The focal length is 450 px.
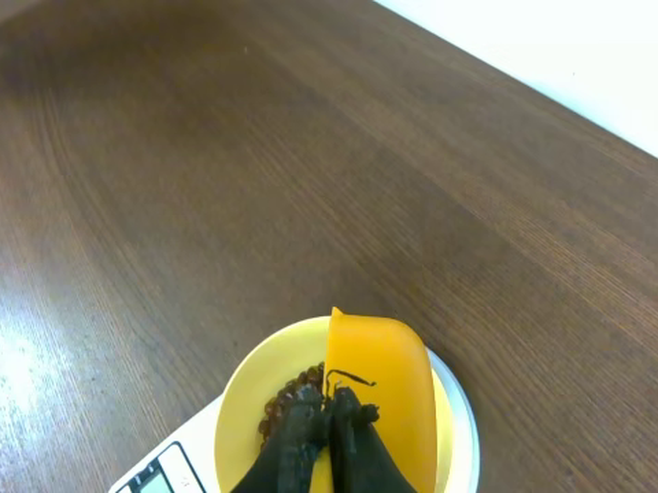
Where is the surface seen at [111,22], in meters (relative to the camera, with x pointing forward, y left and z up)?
(0.629, 0.309, 0.319)

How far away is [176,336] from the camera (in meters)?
0.352

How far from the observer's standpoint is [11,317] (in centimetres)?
38.8

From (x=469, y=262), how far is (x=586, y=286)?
8.2cm

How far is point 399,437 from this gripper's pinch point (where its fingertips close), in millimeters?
29

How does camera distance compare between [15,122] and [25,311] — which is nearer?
[25,311]

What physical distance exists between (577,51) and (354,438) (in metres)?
0.409

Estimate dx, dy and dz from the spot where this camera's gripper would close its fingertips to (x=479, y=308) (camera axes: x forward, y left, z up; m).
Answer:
(0.227, -0.109, -0.010)

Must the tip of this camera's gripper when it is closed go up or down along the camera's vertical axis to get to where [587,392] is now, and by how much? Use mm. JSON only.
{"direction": "down", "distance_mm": 58}

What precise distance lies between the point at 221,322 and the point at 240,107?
251 mm

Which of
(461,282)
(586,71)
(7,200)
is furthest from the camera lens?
(7,200)

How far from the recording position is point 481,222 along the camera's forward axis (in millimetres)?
359

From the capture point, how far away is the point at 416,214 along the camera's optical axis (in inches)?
14.70

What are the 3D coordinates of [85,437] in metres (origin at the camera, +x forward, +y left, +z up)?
(0.321, 0.176, -0.139)

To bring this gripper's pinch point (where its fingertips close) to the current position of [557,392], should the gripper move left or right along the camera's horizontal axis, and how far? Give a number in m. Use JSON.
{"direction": "right", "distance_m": 0.147}

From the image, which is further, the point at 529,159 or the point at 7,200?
the point at 7,200

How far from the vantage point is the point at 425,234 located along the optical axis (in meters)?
0.361

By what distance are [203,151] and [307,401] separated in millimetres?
415

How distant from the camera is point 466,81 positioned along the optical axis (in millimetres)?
447

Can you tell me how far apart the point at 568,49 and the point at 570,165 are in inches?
3.84

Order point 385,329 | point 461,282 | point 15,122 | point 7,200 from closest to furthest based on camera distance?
point 385,329
point 461,282
point 7,200
point 15,122

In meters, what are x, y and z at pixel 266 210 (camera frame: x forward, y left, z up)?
(0.403, 0.056, 0.033)

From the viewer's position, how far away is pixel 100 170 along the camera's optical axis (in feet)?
1.539

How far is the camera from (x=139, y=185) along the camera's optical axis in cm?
44.8

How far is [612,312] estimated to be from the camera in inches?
11.97

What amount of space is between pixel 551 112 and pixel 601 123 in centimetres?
4.2

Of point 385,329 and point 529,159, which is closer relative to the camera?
point 385,329
